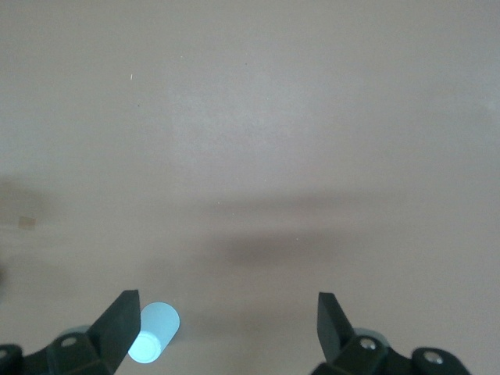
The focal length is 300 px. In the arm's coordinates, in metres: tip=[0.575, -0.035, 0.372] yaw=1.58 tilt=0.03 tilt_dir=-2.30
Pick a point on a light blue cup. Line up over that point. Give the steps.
Light blue cup: pixel (160, 322)
Where the gripper would land: (249, 202)
Gap right in the image ≈ -0.154 m
Gap up in the image ≈ -0.203 m
Image right, in the arm's axes = (cos(yaw), sin(yaw)) = (cos(1.58), sin(1.58)) = (-0.009, 1.000)
Image up, in the arm's axes = (-sin(yaw), cos(yaw)) = (-1.000, -0.009)
Move = gap right · image right + gap up · image up = -0.154 · (-0.009, 1.000) + (-0.203) · (-1.000, -0.009) = (0.204, -0.152) m
Target = tip + move = (0.575, -0.035) + (0.204, -0.152) = (0.779, -0.187) m
Length of the move = √(0.204² + (-0.152)²) = 0.254 m
Lined up already (within 0.02 m)? 0.254 ≥ 0.02, so no
